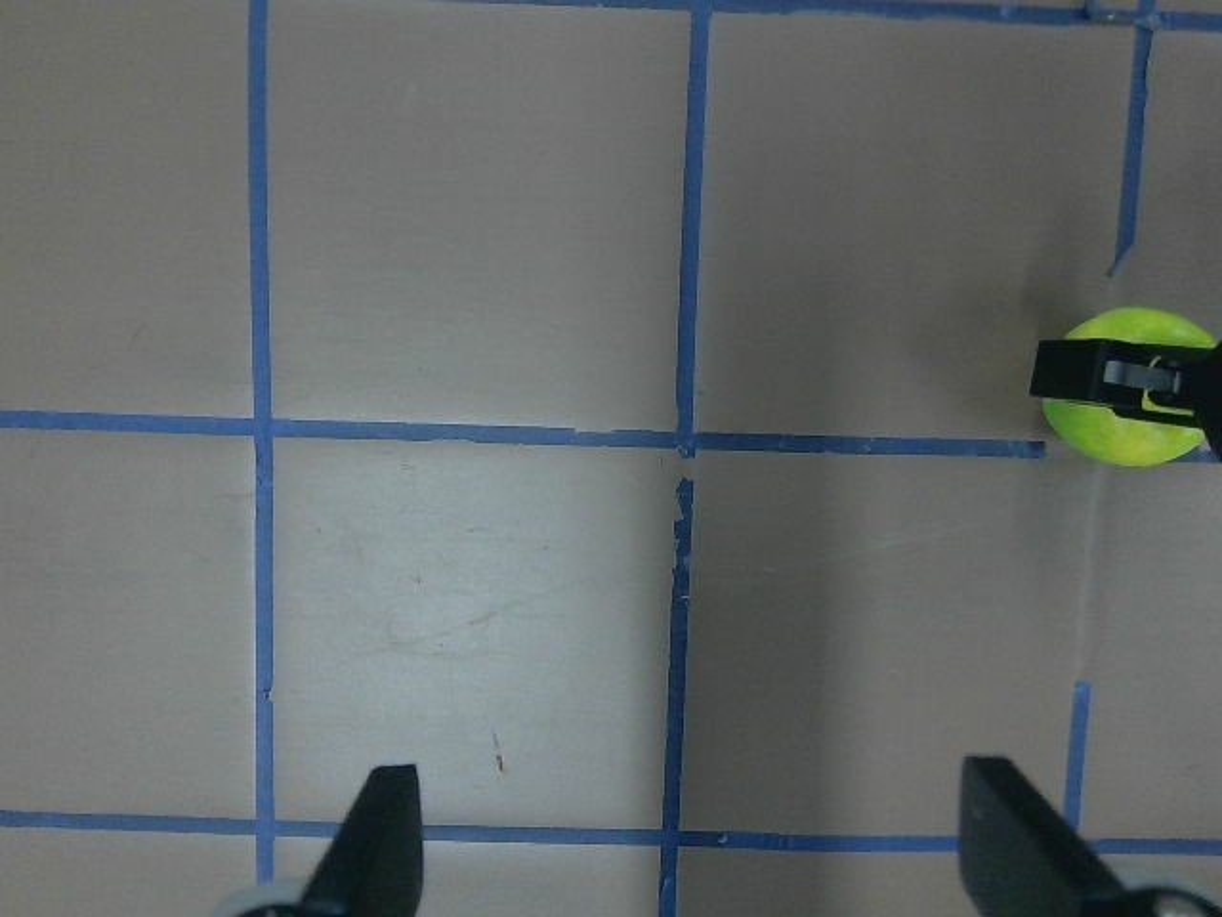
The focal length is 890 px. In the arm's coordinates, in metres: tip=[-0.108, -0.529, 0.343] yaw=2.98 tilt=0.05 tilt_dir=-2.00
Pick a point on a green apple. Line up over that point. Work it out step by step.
Green apple: pixel (1117, 440)
Going straight down, the gripper lands at: (634, 526)
Gap right in the image ≈ 0.243 m
Gap up in the image ≈ 0.046 m
Image right, in the arm's axes = (cos(yaw), sin(yaw)) = (cos(2.98), sin(2.98)) = (-0.987, 0.161)
Image up, in the arm's axes = (-sin(yaw), cos(yaw)) = (-0.161, -0.987)
Move = gap right * image right + gap up * image up = 0.243 * (-0.987, 0.161) + 0.046 * (-0.161, -0.987) = (-0.247, -0.006) m
New position = tip + move = (-0.108, -0.529) + (-0.247, -0.006) = (-0.355, -0.535) m
Length of the move = sqrt((-0.247)^2 + (-0.006)^2) = 0.247 m
Lined up before the move (within 0.02 m)? 0.247 >= 0.02, so no
